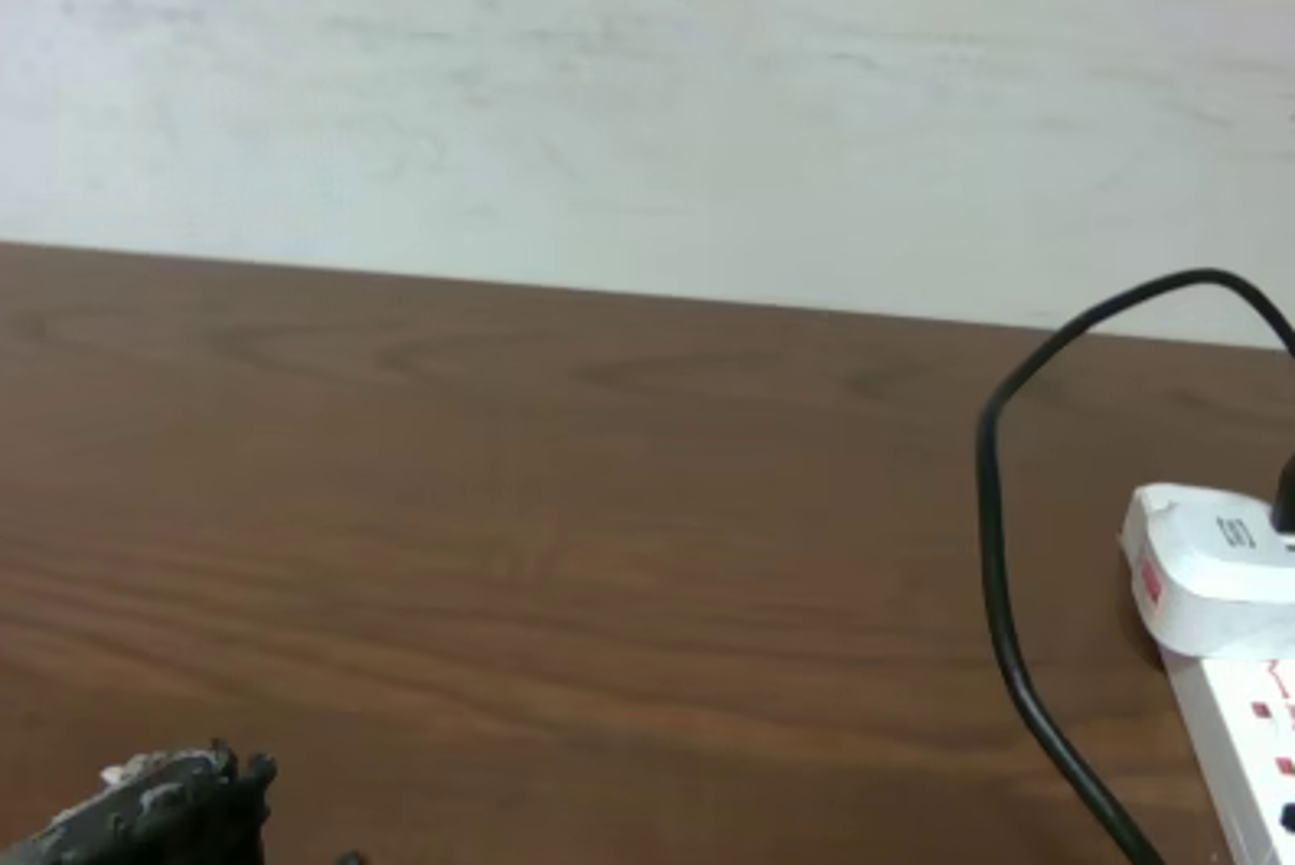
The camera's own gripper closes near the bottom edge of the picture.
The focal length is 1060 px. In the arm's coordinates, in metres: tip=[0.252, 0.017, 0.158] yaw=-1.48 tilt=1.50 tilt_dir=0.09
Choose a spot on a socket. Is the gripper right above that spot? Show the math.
Socket: pixel (1254, 677)
Going straight down, the gripper lands: below the picture
Gap right in the picture ~ 0.153 m
Gap up in the picture ~ 0.187 m
Picture right, in the arm's axes = (cos(yaw), sin(yaw)) = (cos(-1.48), sin(-1.48)) = (0.091, -0.996)
Picture up, in the arm's axes = (-sin(yaw), cos(yaw)) = (0.996, 0.091)
Move = gap right * picture right + gap up * picture up = 0.153 * (0.091, -0.996) + 0.187 * (0.996, 0.091) = (0.200, -0.135) m
New position = tip + move = (0.252, 0.017) + (0.200, -0.135) = (0.452, -0.118) m
Distance to move = sqrt(0.200**2 + (-0.135)**2) = 0.241 m
Lined up (within 0.02 m)? 0.241 >= 0.02, so no
